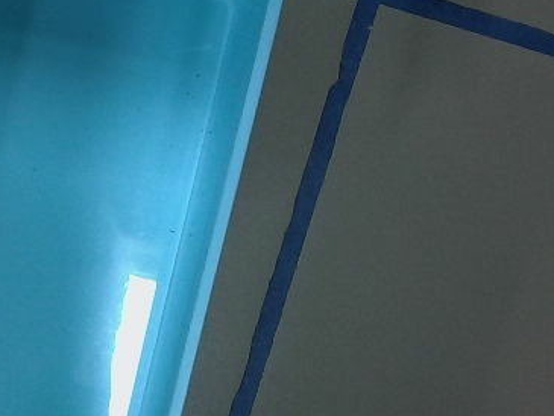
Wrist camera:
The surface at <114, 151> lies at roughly 32.2 centimetres from the camera.
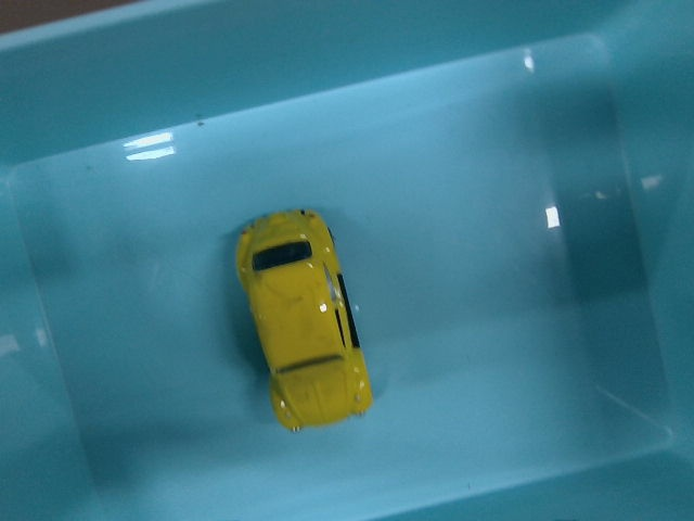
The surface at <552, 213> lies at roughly 24.9 centimetres from the camera.
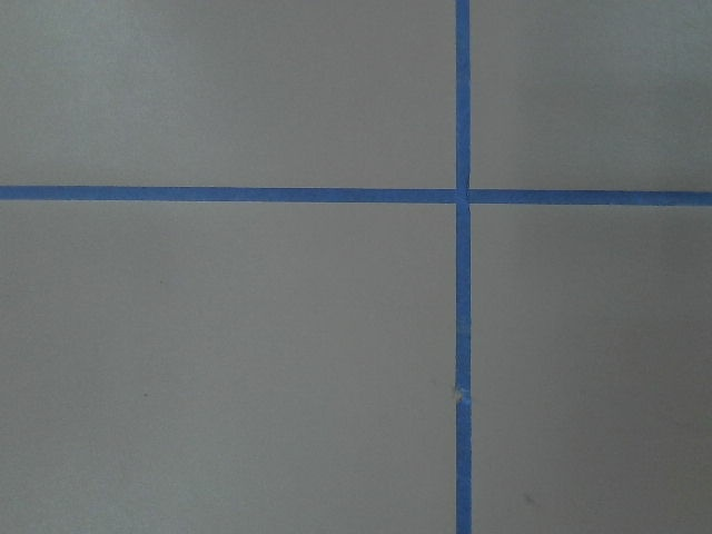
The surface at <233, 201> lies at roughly 36.2 centimetres from the camera.
